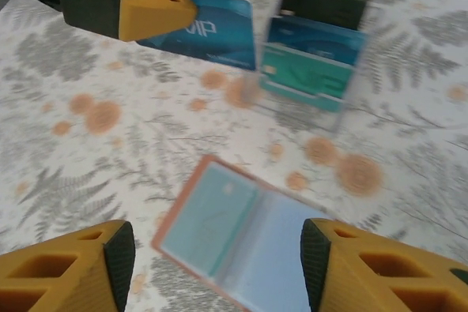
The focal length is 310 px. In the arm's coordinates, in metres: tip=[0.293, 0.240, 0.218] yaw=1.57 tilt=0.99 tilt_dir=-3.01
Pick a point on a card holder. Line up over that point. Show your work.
Card holder: at (247, 236)
Spot straight below the gripper: (266, 276)
Offset right in the picture ≈ -0.015 m
Offset up in the picture ≈ 0.033 m
Picture right, in the arm's axes = (cos(yaw), sin(yaw)) = (cos(1.57), sin(1.57)) = (0.001, 1.000)
Picture up, in the arm's axes = (-sin(yaw), cos(yaw)) = (-1.000, 0.001)
Move = offset right × picture right + offset up × picture up = -0.015 × (0.001, 1.000) + 0.033 × (-1.000, 0.001) = (-0.033, -0.015) m
New position = tip + move = (0.293, 0.240) + (-0.033, -0.015) = (0.260, 0.225) m
Length of the move = √((-0.033)² + (-0.015)²) = 0.036 m
Lined up to begin with (within 0.02 m)? 0.036 ≥ 0.02, so no
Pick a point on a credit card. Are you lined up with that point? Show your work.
Credit card: at (209, 31)
Spot straight below the gripper: (266, 276)
Offset right in the picture ≈ -0.009 m
Offset up in the picture ≈ 0.110 m
Picture right, in the arm's axes = (cos(yaw), sin(yaw)) = (cos(1.57), sin(1.57)) = (0.001, 1.000)
Picture up, in the arm's axes = (-sin(yaw), cos(yaw)) = (-1.000, 0.001)
Move = offset right × picture right + offset up × picture up = -0.009 × (0.001, 1.000) + 0.110 × (-1.000, 0.001) = (-0.110, -0.009) m
New position = tip + move = (0.293, 0.240) + (-0.110, -0.009) = (0.183, 0.231) m
Length of the move = √((-0.110)² + (-0.009)²) = 0.110 m
Lined up (within 0.02 m)? 0.110 ≥ 0.02, so no
